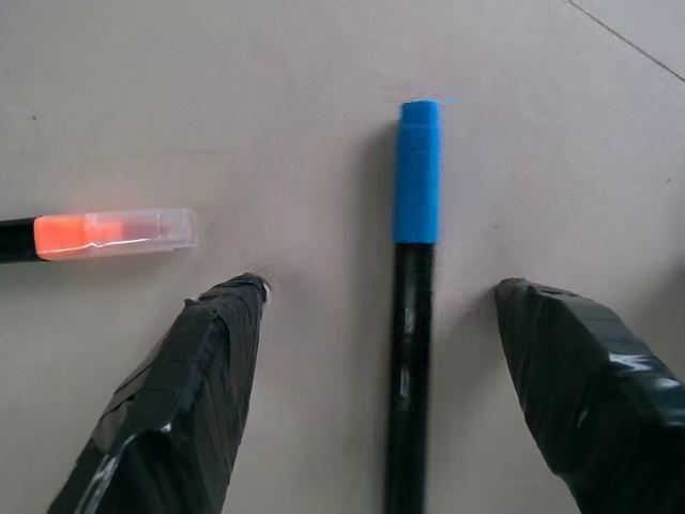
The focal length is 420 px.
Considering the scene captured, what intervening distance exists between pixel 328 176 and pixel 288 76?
0.026 meters

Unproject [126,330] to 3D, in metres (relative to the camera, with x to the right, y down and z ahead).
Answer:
(-0.051, 0.017, 0.100)

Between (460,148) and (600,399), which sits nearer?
(600,399)

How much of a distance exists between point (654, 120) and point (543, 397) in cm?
7.4

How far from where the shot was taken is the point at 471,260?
0.098m

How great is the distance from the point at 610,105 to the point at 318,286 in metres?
0.082

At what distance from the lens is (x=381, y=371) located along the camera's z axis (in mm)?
100

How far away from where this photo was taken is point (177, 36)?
103mm

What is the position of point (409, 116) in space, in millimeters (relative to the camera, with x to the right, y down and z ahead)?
(17, -33, 98)

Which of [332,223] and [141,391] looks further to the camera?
[332,223]

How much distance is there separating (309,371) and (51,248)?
0.066 metres

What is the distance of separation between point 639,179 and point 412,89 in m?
0.058

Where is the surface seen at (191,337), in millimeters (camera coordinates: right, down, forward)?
(-25, 13, 71)

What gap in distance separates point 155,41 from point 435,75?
0.069 meters

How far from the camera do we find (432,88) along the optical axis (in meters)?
0.099

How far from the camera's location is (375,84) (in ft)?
0.330

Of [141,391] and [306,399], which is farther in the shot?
[306,399]

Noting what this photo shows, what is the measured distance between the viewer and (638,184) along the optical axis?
0.099 metres

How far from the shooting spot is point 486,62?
3.87 inches

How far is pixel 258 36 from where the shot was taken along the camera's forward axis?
10.1cm

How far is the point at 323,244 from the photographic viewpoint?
0.334ft
